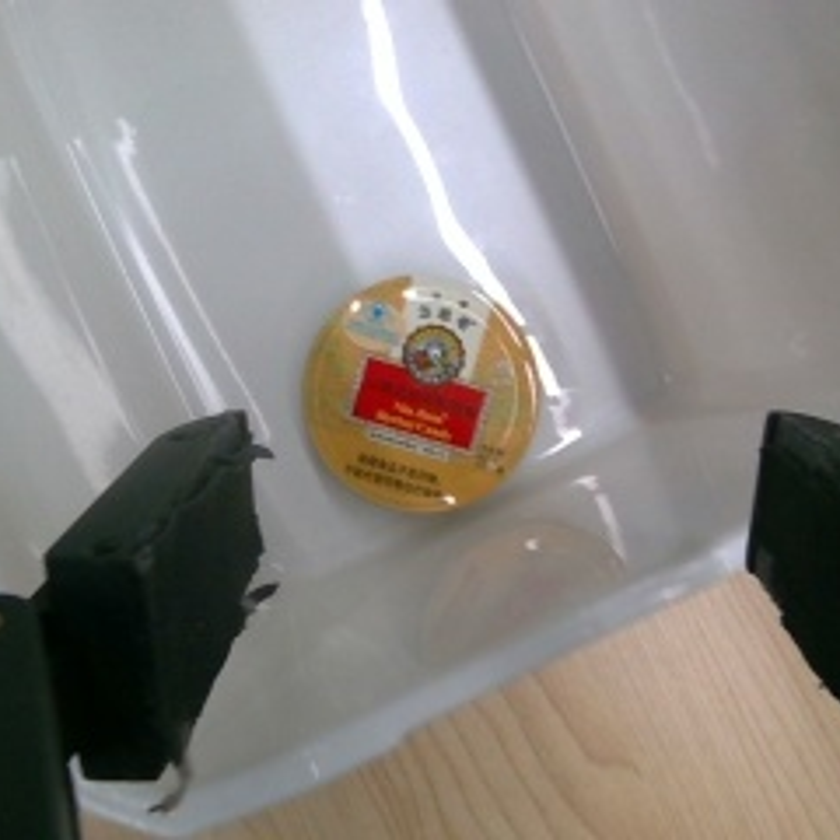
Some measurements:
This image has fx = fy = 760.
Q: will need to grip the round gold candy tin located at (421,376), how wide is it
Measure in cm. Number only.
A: 6.7
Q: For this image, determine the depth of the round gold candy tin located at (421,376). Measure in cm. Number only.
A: 22.0
